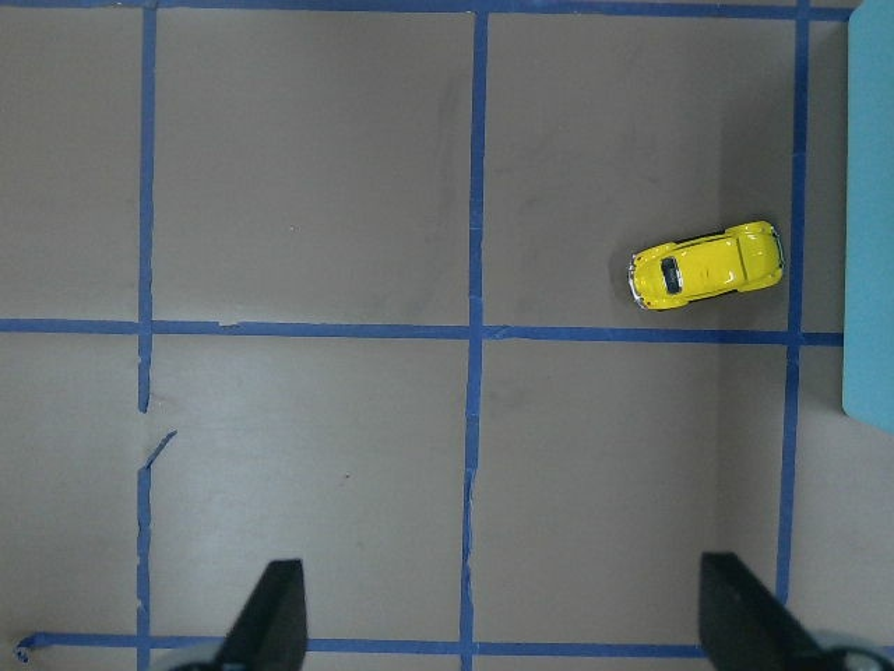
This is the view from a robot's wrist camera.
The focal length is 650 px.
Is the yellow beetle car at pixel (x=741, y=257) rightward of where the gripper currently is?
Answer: yep
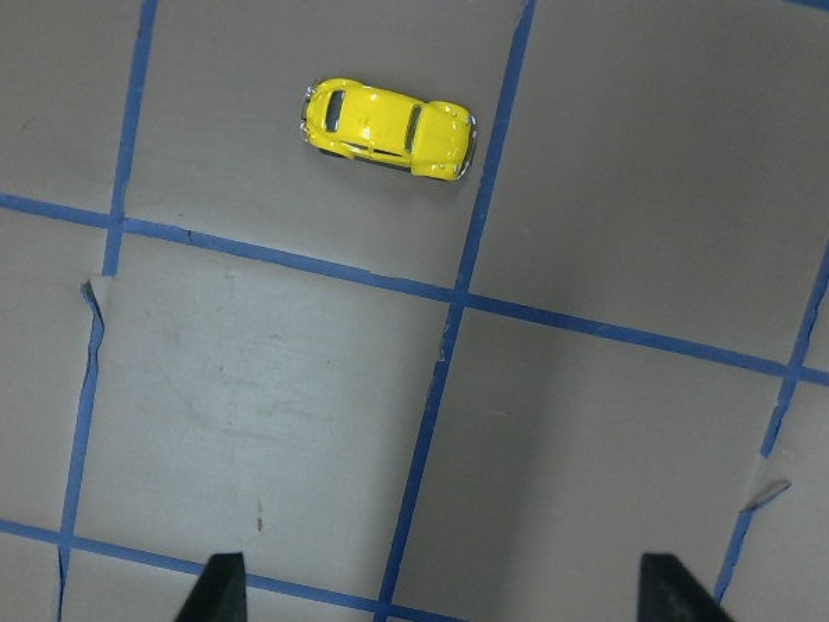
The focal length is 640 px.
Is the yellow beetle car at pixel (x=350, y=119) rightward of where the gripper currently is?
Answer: nope
